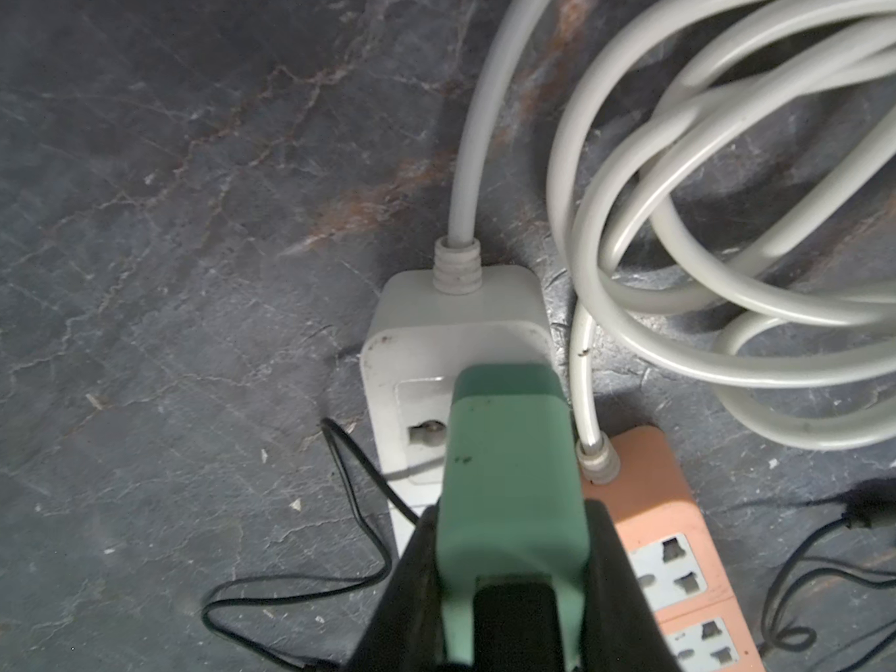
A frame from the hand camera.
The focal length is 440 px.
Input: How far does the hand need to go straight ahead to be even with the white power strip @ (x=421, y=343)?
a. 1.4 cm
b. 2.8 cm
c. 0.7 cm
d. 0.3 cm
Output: b
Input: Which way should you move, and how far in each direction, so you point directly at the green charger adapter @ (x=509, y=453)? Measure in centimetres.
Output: 0.0 cm left, 1.9 cm up
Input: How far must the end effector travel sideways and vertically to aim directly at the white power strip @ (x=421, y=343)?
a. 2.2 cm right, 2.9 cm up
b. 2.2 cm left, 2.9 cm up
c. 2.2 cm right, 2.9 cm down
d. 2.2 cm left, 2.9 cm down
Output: b
